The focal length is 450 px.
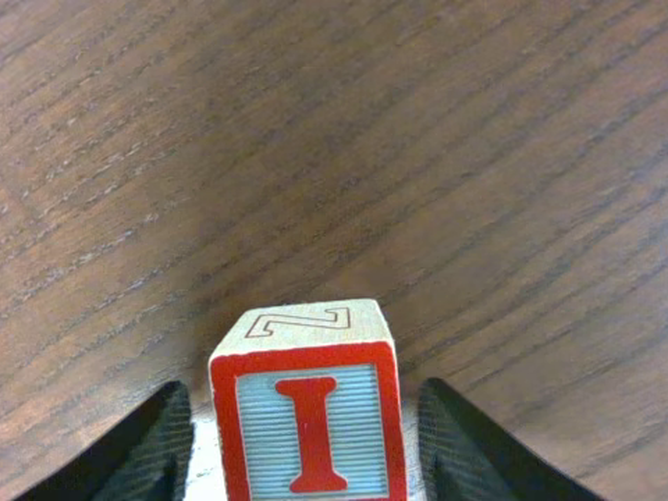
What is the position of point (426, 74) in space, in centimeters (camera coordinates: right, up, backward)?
(1.9, 3.6, -9.4)

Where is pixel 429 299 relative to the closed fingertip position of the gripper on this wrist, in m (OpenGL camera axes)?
(0.028, 0.024, -0.005)

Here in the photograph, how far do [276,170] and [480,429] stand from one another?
62 mm

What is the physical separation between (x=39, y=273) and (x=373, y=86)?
86 millimetres

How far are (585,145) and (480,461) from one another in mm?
68

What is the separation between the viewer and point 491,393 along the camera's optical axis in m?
0.10

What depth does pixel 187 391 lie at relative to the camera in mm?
92

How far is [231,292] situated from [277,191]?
0.081ft

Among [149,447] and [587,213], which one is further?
[587,213]

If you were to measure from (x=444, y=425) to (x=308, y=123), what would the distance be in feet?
0.21

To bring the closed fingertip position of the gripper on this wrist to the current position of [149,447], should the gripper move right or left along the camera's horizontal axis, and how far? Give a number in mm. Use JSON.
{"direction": "left", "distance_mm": 23}

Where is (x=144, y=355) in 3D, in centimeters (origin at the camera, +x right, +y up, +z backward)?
(-4.4, -2.4, -10.1)

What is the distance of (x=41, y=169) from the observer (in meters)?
0.10

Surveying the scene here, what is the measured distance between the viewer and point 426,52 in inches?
3.70

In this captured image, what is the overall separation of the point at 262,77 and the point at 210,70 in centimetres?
1.1

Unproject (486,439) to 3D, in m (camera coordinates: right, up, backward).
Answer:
(0.023, -0.028, -0.070)

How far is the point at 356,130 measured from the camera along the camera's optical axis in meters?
0.10

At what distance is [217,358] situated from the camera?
7.2cm

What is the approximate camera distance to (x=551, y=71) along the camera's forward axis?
95 millimetres

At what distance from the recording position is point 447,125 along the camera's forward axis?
9.6 cm

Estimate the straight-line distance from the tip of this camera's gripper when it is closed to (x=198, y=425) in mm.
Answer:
26

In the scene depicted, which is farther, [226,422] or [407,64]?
[407,64]

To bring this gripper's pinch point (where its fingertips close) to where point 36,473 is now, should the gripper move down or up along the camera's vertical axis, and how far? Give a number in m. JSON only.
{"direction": "down", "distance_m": 0.020}

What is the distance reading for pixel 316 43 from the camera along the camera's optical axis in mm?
94
